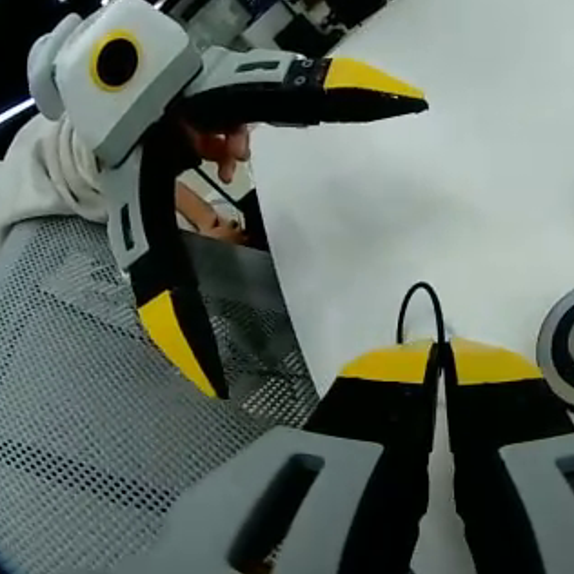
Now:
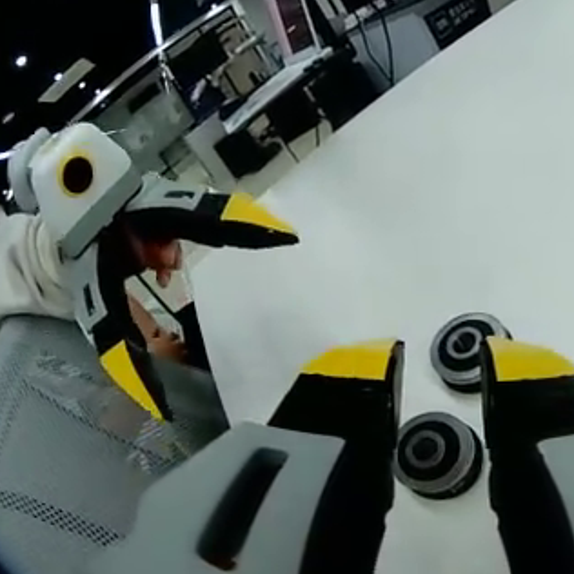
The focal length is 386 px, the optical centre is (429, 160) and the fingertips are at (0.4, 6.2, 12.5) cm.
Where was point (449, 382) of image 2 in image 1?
out of view
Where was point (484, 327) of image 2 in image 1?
out of view
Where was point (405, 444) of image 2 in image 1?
[565, 334]
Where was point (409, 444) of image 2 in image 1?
[572, 333]
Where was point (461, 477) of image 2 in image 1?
out of view
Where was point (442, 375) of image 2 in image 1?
out of view
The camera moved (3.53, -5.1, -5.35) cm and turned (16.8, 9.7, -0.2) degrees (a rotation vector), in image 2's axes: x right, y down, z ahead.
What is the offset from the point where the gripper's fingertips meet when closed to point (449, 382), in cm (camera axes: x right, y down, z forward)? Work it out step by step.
In image 1: out of view, so can't triangulate
Depth ~ 17.0 cm
Right of the camera ~ 1.0 cm
Down from the camera ~ 11.1 cm
Offset = (right, down, depth) - fingertips = (1.0, 11.1, 17.0) - (0.4, 6.2, 12.5) = (0.6, 4.9, 4.5) cm
Would closing now pinch that exact spot? no
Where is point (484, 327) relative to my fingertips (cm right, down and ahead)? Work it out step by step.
In image 1: out of view, so can't triangulate
Depth ~ 18.2 cm
Right of the camera ~ 2.8 cm
Down from the camera ~ 8.5 cm
Offset = (right, down, depth) - fingertips = (2.8, 8.5, 18.2) - (0.4, 6.2, 12.5) = (2.4, 2.3, 5.7) cm
Would closing now pinch that exact spot? no
